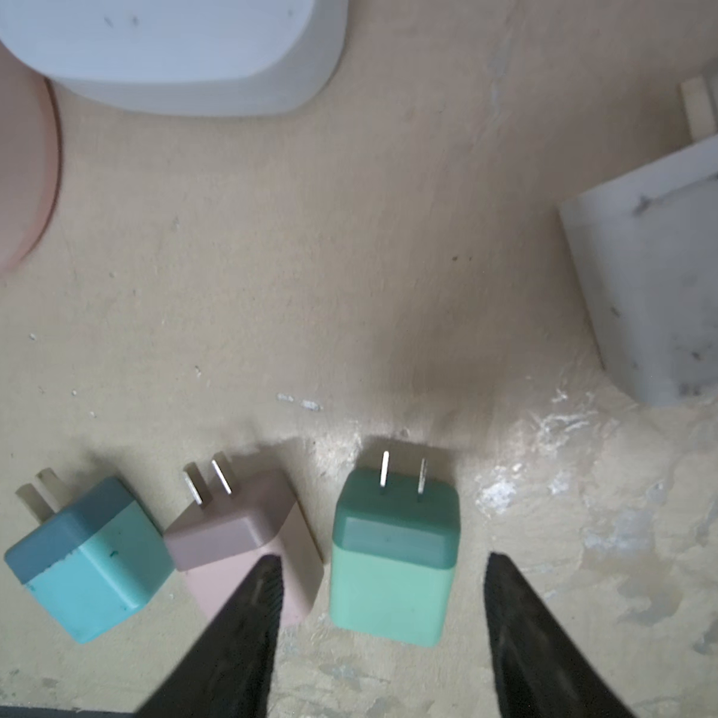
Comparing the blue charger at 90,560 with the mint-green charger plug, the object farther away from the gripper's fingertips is the blue charger.
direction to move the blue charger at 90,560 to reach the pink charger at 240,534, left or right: right
